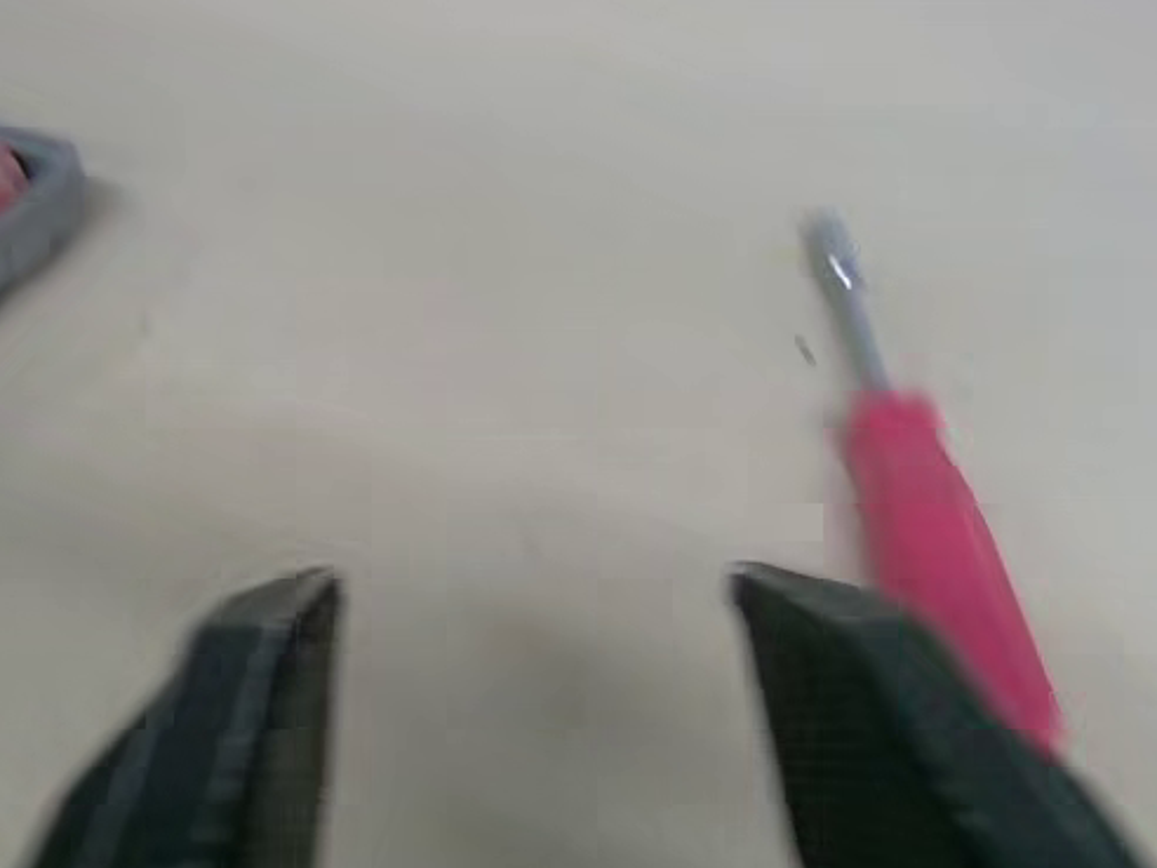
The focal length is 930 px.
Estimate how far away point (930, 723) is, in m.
0.064
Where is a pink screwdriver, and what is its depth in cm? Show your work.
Pixel: (930, 530)
Opposite edges: (859, 515), (960, 470)
Apparent span = sqrt((960 - 859)^2 + (515 - 470)^2) = 111 px
Real span ≈ 2.2 cm
Depth = focal length * real span / apparent span = 930 * 2.2 / 111 = 18.4 cm
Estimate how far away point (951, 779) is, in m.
0.061
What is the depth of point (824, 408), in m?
0.219
